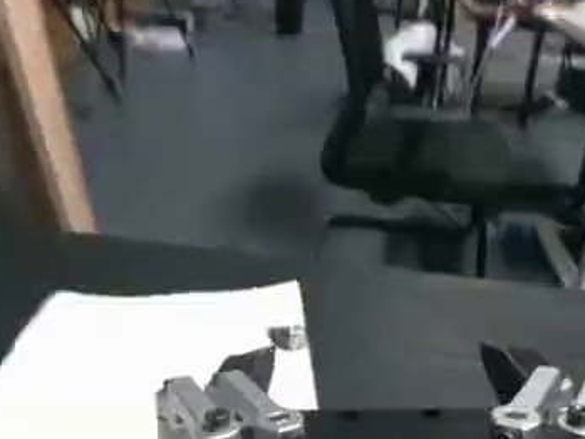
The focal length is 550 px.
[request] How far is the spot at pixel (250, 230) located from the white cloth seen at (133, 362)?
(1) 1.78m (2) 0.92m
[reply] (1) 1.78m
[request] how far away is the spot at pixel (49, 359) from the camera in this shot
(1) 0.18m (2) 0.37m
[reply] (2) 0.37m
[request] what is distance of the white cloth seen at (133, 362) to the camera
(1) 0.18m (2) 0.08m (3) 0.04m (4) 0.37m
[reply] (4) 0.37m
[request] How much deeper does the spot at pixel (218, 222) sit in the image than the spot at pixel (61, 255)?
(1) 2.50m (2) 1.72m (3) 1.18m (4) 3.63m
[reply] (2) 1.72m
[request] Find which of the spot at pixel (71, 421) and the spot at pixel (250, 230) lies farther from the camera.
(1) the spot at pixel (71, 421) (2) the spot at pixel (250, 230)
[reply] (2) the spot at pixel (250, 230)
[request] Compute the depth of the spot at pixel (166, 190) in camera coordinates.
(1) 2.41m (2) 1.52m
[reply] (1) 2.41m
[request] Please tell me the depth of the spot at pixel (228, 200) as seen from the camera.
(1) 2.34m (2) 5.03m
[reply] (1) 2.34m
